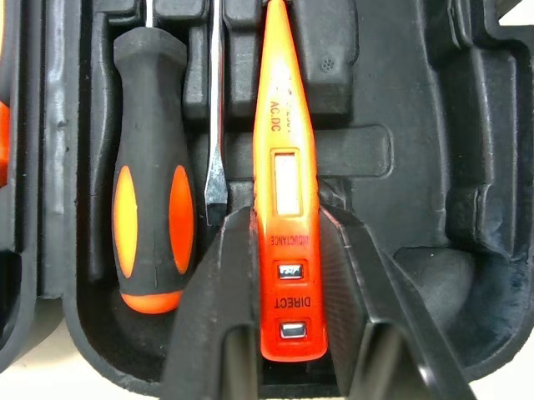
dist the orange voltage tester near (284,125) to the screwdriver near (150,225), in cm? 5.0 centimetres
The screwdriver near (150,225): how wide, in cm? 2.3 centimetres
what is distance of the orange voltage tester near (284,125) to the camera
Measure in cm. 9.7 centimetres
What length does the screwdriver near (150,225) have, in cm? 8.9 centimetres
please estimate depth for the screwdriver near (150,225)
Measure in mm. 98 millimetres
